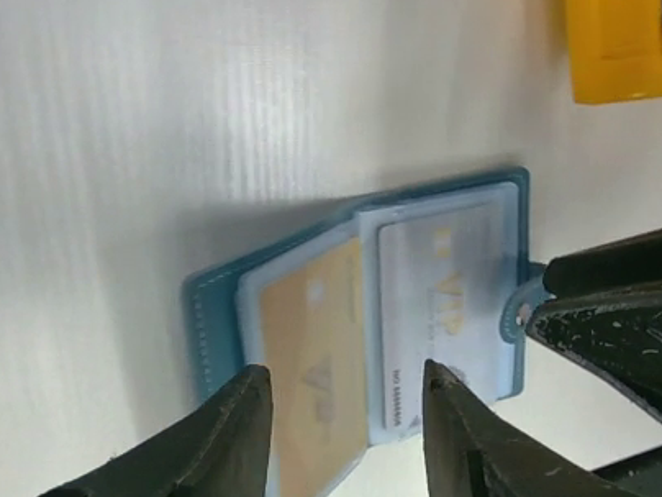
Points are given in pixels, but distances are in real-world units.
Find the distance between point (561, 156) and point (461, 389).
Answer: 173mm
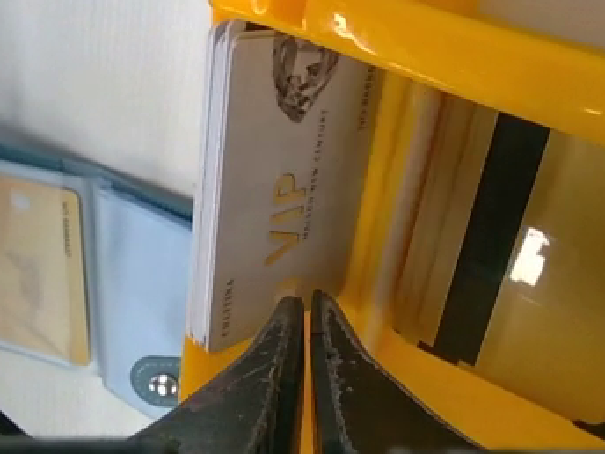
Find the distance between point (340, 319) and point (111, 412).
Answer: 227mm
